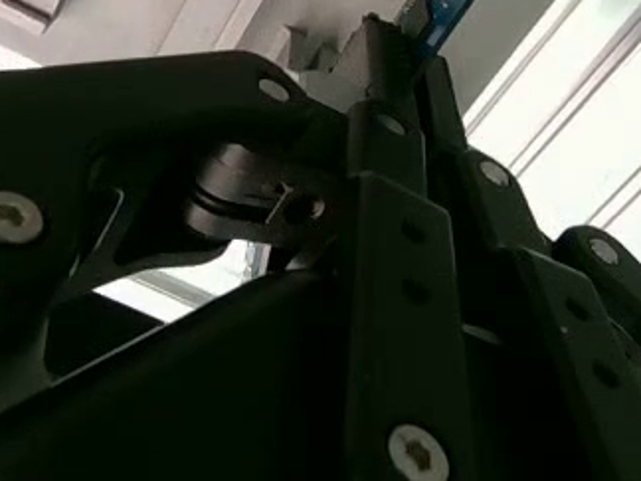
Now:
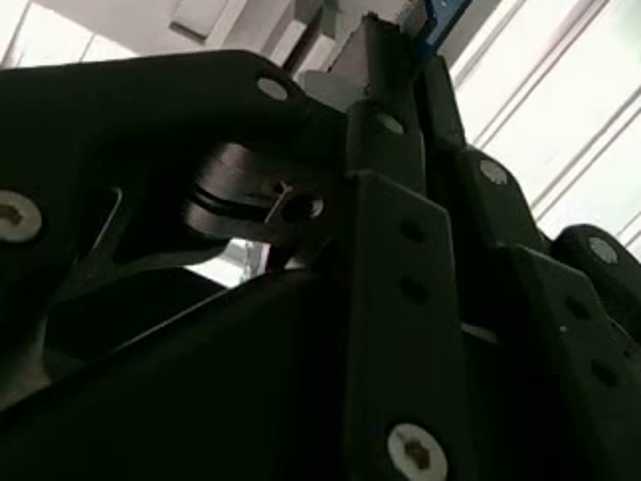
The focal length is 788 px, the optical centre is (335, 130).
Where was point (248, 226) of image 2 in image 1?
on the gripper
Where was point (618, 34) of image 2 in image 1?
out of view
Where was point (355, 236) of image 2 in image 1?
on the gripper
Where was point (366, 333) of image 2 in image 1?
on the gripper
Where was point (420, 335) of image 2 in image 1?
on the gripper
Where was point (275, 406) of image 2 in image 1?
on the gripper
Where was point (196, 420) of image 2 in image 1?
on the gripper
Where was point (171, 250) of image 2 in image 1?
on the gripper
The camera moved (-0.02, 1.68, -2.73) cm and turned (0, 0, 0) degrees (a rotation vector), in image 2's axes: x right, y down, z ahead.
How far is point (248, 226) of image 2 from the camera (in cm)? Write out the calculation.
In image 1: it moves with the camera, so can't triangulate
Estimated depth ≈ 11.4 cm
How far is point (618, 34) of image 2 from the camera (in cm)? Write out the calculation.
In image 1: out of view, so can't triangulate
Estimated depth ≈ 26.8 cm
